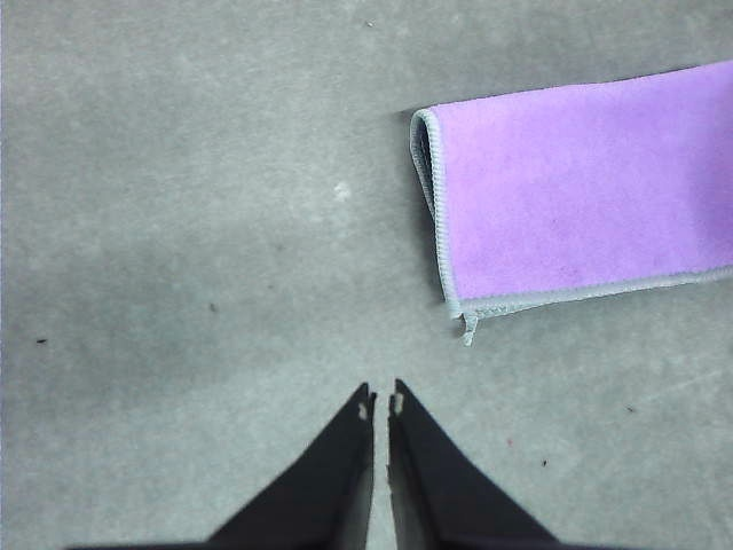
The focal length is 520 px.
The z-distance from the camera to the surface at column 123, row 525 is 9 in.
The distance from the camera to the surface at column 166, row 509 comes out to 9 in.
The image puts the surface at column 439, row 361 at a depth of 10 in.
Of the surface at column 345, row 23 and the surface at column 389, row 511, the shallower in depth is the surface at column 389, row 511.
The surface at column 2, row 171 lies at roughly 10 in from the camera.
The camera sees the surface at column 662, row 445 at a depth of 11 in.
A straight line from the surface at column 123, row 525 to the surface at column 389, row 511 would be 5 in long.
